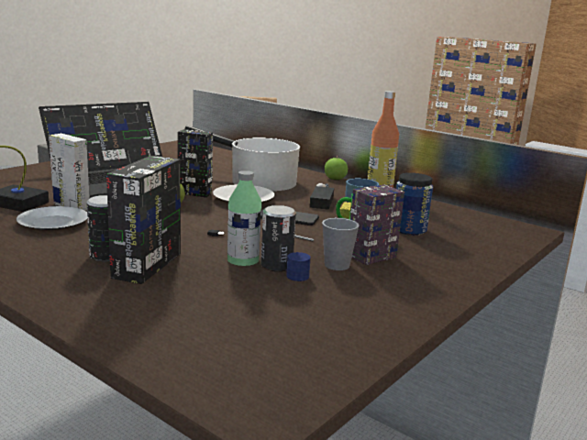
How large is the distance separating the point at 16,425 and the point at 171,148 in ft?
3.54

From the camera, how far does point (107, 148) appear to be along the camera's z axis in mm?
1893

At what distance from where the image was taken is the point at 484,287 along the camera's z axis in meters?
1.24

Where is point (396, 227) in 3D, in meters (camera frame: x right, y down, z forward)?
(0.221, 0.017, 1.336)

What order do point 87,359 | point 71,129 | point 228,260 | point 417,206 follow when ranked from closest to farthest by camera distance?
1. point 87,359
2. point 228,260
3. point 417,206
4. point 71,129

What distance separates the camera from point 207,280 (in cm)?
119.8

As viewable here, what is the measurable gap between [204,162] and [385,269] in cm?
63.0

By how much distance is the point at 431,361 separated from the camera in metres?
2.00

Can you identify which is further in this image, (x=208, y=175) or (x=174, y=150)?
(x=174, y=150)

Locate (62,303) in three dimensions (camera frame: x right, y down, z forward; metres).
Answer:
(-0.399, 0.145, 1.072)

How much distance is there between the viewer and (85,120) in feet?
6.15

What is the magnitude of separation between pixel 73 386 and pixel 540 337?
1.62m

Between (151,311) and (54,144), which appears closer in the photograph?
(151,311)

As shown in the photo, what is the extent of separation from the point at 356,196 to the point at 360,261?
0.458ft

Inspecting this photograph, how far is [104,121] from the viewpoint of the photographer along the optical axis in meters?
1.91

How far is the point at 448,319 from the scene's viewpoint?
43.34 inches

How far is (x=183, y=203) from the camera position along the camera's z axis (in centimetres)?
164.8
